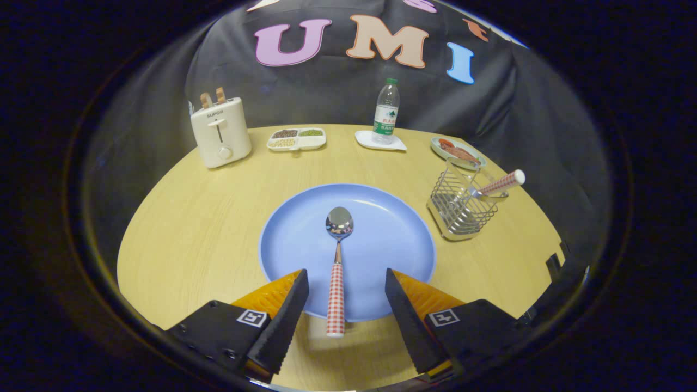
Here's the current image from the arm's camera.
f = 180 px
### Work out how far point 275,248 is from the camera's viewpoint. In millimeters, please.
Approximately 193 millimeters.

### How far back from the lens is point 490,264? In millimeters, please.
Approximately 200 millimeters.

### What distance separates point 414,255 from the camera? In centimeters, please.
Approximately 20 centimeters.

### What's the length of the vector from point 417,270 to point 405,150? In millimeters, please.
Approximately 424 millimeters.

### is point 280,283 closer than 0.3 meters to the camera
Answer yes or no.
Yes.

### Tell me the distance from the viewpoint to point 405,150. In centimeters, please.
Approximately 50 centimeters.

